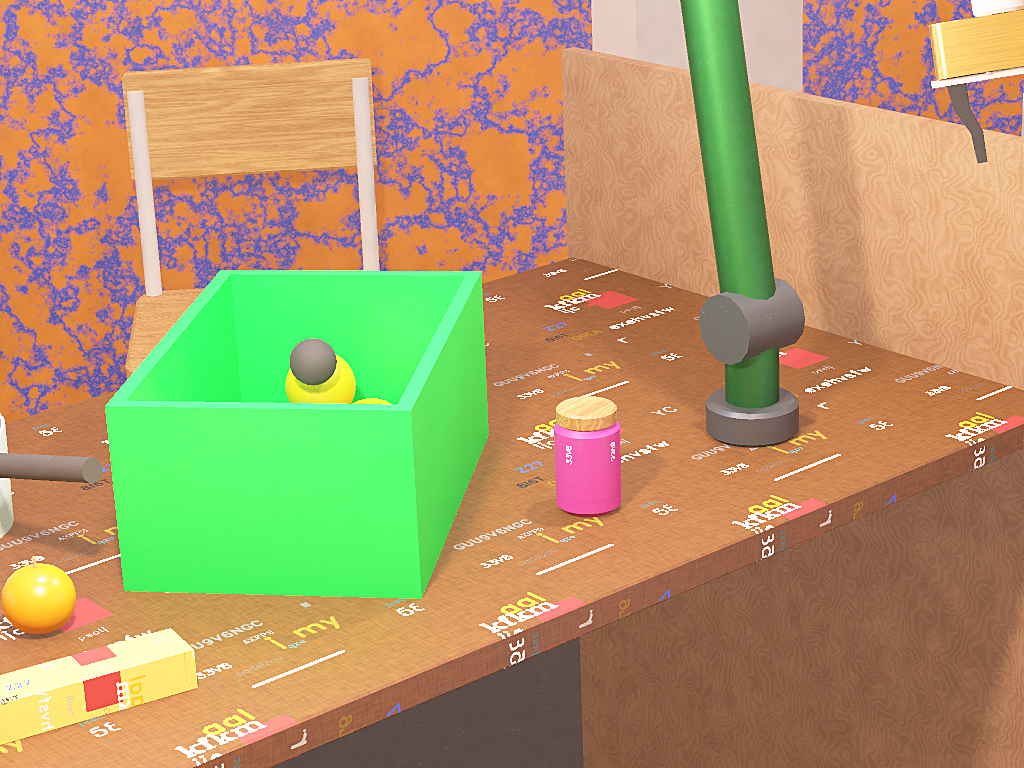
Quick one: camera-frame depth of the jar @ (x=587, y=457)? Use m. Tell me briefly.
2.11 m or so.

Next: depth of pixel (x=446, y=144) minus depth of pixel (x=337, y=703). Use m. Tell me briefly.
Around 2.55 m deeper.

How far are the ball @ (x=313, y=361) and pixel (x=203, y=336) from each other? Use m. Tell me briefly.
0.11 m or so.

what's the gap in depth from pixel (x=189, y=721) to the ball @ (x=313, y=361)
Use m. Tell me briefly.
Looks like 0.38 m.

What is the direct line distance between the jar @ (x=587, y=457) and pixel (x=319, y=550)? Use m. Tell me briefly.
Roughly 0.27 m in a straight line.

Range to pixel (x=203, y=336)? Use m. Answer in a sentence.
I'd estimate 2.21 m.

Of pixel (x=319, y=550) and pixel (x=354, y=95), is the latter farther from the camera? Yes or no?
yes

